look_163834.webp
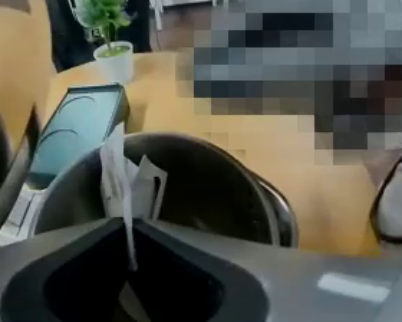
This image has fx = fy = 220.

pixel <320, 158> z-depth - 43.8 centimeters
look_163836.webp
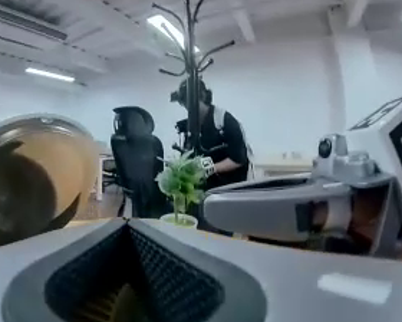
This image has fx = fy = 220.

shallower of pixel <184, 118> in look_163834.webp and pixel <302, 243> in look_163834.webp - pixel <302, 243> in look_163834.webp
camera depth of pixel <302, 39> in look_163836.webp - 329.8 centimeters
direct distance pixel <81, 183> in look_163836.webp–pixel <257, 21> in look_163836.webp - 410.5 centimeters
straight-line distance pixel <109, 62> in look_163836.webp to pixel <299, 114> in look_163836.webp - 385.3 centimeters
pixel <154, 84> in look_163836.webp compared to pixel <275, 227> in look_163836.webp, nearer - pixel <275, 227> in look_163836.webp
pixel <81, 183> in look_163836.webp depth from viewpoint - 17.8 centimeters
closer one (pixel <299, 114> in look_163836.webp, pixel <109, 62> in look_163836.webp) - pixel <299, 114> in look_163836.webp
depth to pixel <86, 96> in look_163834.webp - 40.8 centimeters
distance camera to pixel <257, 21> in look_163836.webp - 335.1 centimeters
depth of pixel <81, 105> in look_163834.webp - 39.3 centimeters
